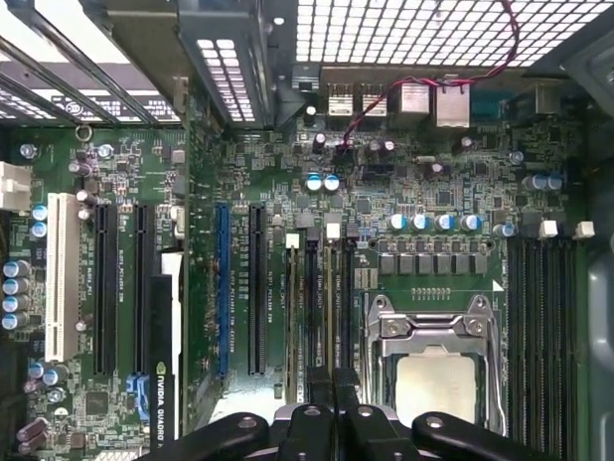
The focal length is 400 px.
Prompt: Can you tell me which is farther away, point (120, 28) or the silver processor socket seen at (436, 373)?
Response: The silver processor socket seen at (436, 373) lies farther out.

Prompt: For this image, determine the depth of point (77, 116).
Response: 19.9 centimetres or so.

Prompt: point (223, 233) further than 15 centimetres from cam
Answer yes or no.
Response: yes

